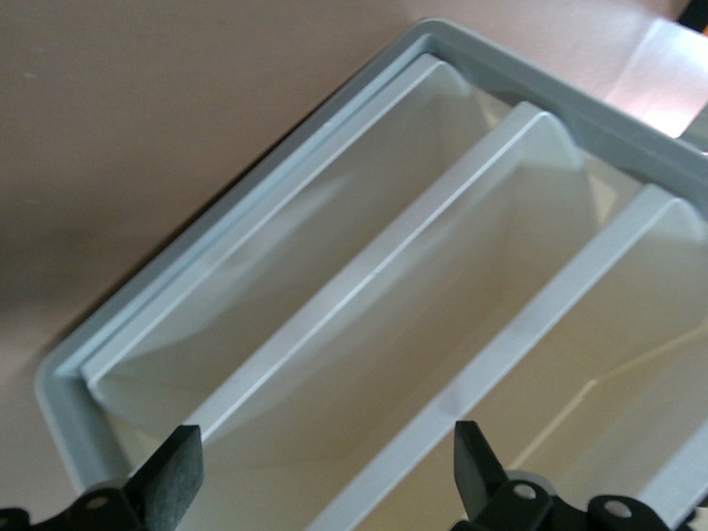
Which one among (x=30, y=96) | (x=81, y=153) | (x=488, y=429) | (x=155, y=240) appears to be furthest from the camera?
(x=488, y=429)

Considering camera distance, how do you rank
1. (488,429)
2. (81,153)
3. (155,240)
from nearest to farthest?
(81,153)
(155,240)
(488,429)

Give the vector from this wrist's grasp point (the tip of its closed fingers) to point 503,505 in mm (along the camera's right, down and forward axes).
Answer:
(44, -7, -65)

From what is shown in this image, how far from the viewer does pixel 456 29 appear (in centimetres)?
22.1

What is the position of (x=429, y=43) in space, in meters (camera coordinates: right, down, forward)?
(0.039, -0.121, 0.228)

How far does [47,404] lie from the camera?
8.05 inches

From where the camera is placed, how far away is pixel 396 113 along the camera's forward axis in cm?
23.3

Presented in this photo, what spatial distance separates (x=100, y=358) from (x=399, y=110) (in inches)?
8.10

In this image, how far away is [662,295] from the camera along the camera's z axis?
23.9 centimetres

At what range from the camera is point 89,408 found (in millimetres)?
218

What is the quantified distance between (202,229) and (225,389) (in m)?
0.084

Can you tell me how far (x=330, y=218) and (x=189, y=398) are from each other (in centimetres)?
14.4

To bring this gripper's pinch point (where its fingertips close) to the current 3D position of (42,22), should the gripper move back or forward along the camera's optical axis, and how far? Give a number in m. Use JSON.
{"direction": "back", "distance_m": 0.031}

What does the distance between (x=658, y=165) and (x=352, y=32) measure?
156 mm

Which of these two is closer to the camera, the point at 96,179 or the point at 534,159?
the point at 96,179

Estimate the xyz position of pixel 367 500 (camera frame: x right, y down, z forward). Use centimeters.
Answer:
(0.4, 9.0, 16.6)

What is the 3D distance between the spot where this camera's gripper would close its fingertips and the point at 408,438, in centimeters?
3.2

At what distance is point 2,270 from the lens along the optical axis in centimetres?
17.9

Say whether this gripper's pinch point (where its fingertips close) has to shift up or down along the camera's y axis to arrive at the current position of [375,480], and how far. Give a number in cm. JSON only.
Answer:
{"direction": "down", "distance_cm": 2.0}

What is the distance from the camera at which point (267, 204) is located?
0.225 m

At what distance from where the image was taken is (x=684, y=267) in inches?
8.38

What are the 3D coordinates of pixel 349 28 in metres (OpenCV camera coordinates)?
(-0.004, -0.119, 0.210)

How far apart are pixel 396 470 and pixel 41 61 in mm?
192

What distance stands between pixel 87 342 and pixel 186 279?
5.8 centimetres

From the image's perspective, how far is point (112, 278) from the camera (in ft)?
0.718

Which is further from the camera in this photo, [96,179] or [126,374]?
[126,374]
